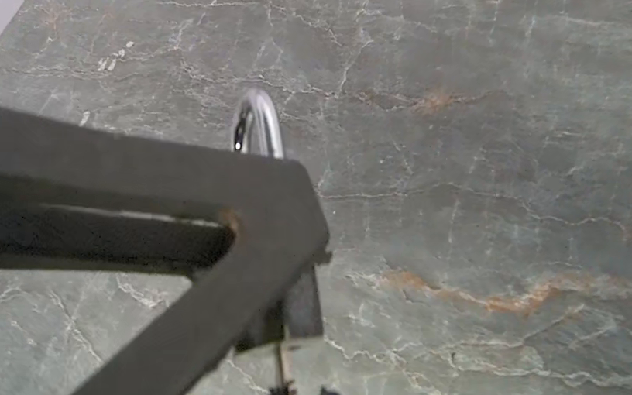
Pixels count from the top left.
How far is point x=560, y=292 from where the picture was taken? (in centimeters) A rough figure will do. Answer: Somewhere near 26 cm.
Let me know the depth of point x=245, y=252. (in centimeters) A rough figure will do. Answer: Approximately 8 cm.
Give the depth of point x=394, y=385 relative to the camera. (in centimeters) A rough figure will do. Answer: Around 27 cm.
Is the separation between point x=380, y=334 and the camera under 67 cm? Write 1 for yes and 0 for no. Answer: 1
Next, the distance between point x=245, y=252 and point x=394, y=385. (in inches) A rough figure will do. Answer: Around 8 in.
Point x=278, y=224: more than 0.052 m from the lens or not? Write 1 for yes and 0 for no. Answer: 1
